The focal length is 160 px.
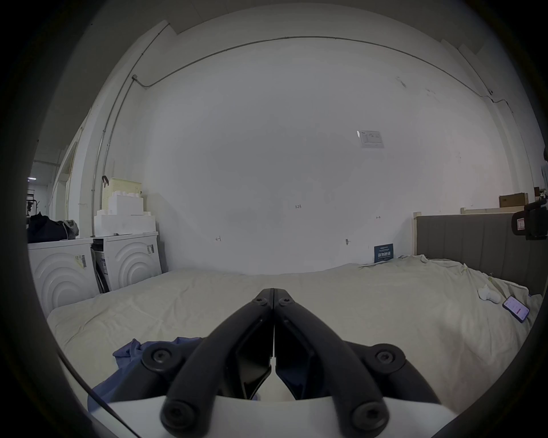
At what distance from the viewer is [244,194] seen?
3.951 ft

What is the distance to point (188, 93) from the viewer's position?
51.81 inches

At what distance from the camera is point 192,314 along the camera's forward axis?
0.527 m

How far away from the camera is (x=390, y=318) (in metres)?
0.383

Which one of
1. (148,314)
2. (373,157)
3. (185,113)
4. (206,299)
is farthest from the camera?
(185,113)

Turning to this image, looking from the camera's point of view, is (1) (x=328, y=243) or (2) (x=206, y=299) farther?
(1) (x=328, y=243)

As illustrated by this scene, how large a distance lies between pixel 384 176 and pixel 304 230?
0.765 metres

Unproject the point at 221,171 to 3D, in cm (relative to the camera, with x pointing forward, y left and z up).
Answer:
(123.5, 43.3, 39.3)

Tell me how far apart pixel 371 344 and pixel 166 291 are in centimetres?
98.2

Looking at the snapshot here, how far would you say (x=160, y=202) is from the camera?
1.333m

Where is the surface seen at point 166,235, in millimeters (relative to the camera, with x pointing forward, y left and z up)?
(1318, 1033, -152)

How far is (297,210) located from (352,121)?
89.2 cm

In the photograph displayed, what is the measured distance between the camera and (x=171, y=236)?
1306mm

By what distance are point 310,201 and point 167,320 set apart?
1.087 metres

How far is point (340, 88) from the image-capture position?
108.4 centimetres

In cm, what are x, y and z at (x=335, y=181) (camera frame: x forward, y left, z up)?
(110.9, -44.7, 27.8)

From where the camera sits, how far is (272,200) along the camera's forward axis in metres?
1.173

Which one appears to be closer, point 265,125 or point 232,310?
point 232,310

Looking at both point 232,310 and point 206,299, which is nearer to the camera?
point 232,310

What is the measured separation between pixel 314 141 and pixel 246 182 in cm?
62.5

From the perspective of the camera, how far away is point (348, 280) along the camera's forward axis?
0.788 metres

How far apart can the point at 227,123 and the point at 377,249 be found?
1.617 meters

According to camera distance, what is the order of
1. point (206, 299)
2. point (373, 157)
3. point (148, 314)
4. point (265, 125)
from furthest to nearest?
point (265, 125), point (373, 157), point (206, 299), point (148, 314)
